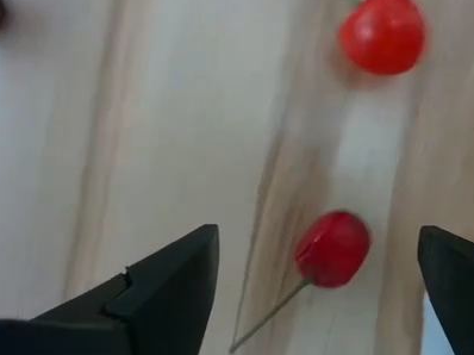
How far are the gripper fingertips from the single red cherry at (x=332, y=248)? 8 millimeters
